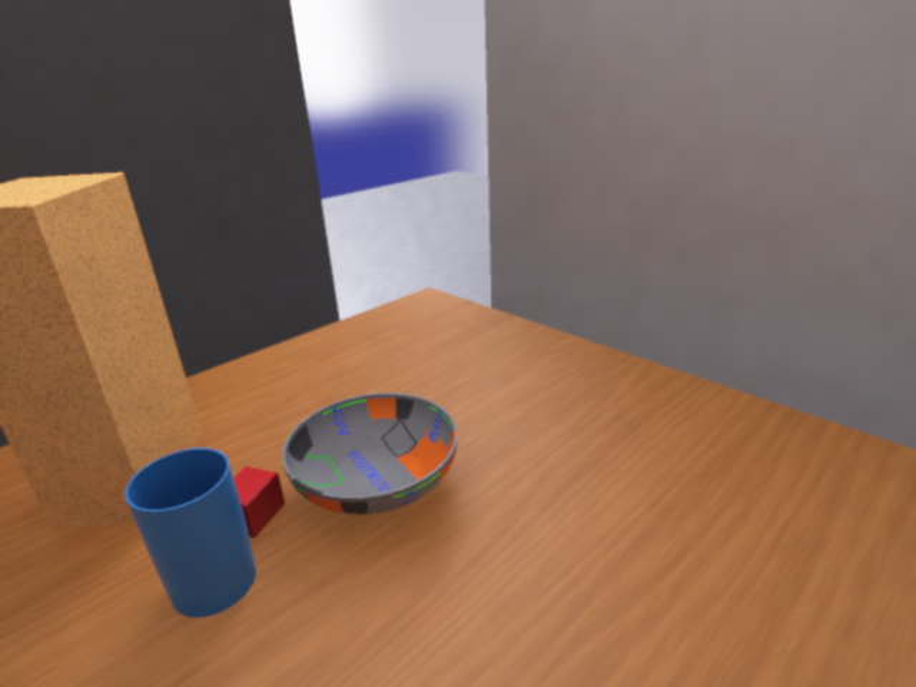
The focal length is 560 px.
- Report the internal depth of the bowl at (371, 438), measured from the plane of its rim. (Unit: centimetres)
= 3.3
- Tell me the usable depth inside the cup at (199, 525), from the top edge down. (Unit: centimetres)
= 7.6
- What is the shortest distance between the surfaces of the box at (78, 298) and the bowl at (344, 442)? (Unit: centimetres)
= 9.0
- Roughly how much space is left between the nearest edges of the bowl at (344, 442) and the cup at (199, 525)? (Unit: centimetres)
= 3.7
